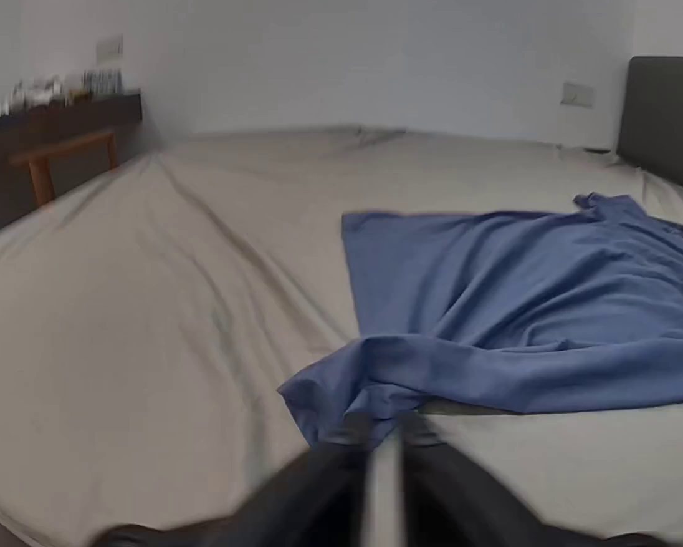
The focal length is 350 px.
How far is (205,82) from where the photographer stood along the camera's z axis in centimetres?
134.0

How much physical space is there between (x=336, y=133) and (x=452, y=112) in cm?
54.8

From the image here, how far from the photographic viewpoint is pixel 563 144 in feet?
4.390

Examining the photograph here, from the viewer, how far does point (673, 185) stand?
0.792m

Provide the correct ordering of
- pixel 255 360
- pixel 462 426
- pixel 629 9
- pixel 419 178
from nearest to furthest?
1. pixel 462 426
2. pixel 255 360
3. pixel 419 178
4. pixel 629 9

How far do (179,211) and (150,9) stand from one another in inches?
53.32

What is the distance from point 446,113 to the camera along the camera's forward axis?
134.2 cm

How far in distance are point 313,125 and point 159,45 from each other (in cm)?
82.7

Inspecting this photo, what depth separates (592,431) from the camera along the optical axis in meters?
0.193

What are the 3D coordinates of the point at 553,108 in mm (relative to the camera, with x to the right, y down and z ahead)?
(920, -730, 1257)

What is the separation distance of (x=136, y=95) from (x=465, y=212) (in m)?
1.578

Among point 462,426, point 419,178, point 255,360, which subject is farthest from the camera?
point 419,178

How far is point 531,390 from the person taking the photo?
220 millimetres

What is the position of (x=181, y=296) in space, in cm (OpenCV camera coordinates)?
(-17.1, 2.6, 35.6)

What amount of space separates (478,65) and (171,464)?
61.28 inches

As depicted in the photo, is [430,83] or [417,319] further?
[430,83]

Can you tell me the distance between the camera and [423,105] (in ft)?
4.375

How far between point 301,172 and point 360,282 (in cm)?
43.6

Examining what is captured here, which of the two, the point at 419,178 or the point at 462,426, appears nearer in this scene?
the point at 462,426

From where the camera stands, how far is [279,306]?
0.343 metres

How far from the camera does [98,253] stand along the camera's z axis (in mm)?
435

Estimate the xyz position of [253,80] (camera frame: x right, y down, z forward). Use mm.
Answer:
(-393, -800, 1331)

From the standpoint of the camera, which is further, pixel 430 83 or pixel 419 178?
pixel 430 83
